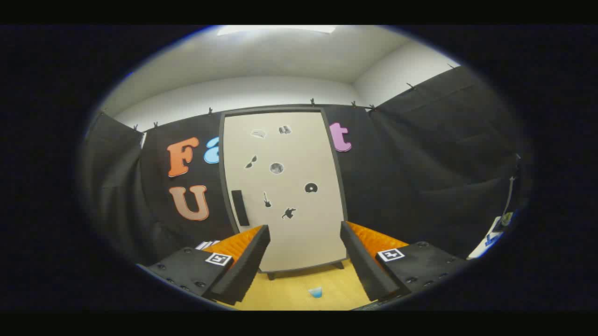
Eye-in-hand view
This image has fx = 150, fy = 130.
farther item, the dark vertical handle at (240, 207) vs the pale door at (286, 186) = The pale door
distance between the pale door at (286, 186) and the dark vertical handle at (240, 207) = 15.7 centimeters
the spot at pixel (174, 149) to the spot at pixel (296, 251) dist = 113.1 centimeters
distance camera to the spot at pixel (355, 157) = 110.2 centimeters
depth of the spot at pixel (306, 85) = 204.4 centimeters
